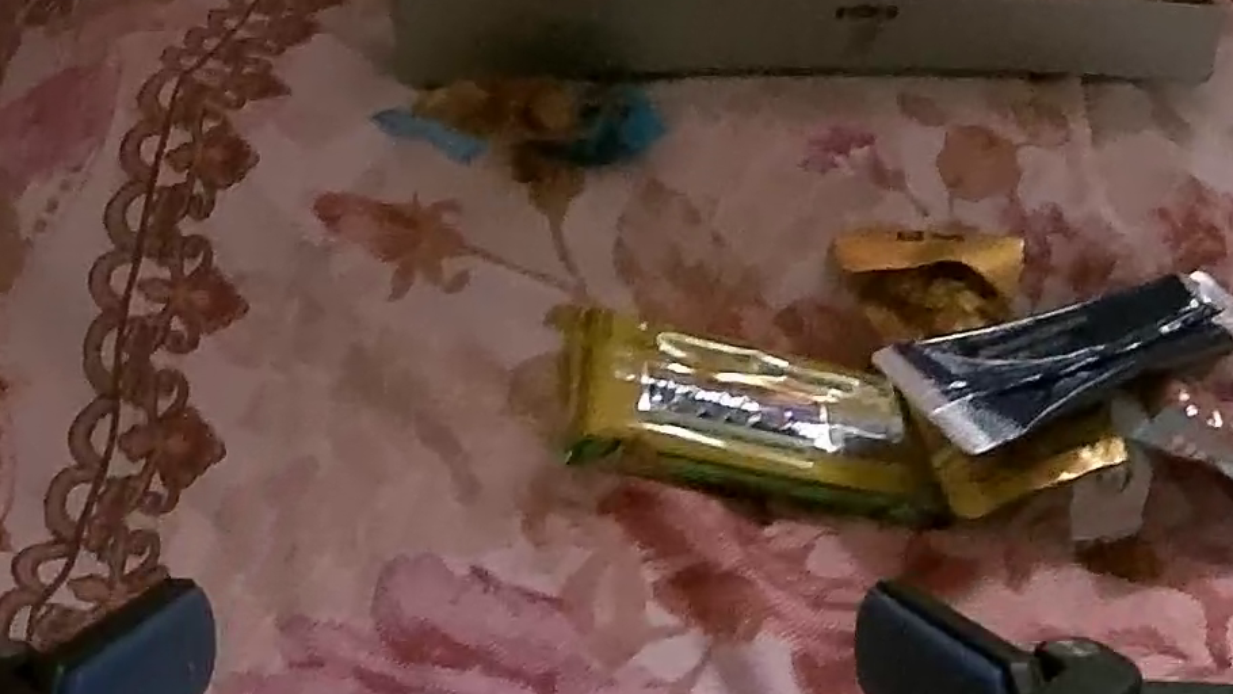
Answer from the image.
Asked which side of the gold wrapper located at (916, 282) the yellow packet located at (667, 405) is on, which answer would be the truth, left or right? Left
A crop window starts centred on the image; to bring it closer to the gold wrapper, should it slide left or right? Right
